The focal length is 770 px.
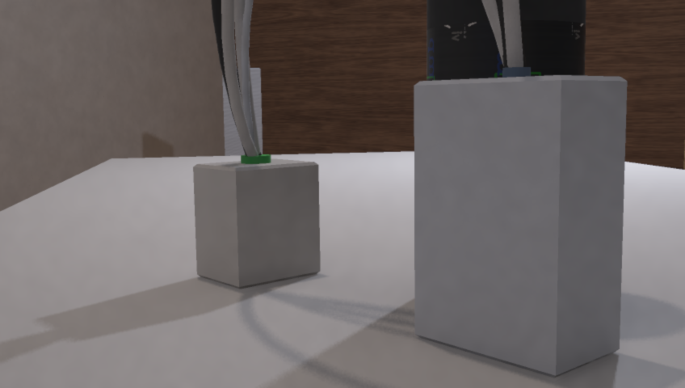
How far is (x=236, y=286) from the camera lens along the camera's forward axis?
480 millimetres

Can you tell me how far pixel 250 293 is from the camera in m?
0.469

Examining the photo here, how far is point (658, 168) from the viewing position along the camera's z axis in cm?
128.2

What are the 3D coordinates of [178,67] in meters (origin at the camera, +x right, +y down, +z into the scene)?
(-0.767, -0.590, 3.588)

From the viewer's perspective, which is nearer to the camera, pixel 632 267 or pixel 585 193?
pixel 585 193

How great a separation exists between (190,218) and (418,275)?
0.457m

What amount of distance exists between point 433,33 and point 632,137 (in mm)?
3135

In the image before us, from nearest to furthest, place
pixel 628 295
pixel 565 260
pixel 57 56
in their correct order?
pixel 565 260 → pixel 628 295 → pixel 57 56

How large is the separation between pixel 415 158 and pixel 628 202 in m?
0.574

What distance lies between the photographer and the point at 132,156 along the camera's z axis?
3.289m

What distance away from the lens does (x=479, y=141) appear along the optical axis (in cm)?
33.4

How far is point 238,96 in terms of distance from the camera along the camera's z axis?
463 millimetres

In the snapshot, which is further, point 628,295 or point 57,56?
point 57,56

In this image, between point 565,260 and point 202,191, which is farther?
point 202,191

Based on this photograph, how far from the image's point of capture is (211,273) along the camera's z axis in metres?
0.501

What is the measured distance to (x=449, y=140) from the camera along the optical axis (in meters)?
0.347

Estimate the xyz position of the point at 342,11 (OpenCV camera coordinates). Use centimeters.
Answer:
(0.2, -88.4, 372.9)

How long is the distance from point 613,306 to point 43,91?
2759mm

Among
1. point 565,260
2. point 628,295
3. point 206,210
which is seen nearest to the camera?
point 565,260

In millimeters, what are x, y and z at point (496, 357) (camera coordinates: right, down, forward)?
(68, 72, 338)

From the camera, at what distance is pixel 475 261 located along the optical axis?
34.2cm

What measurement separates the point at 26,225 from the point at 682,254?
590mm

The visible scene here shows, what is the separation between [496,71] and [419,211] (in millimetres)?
90
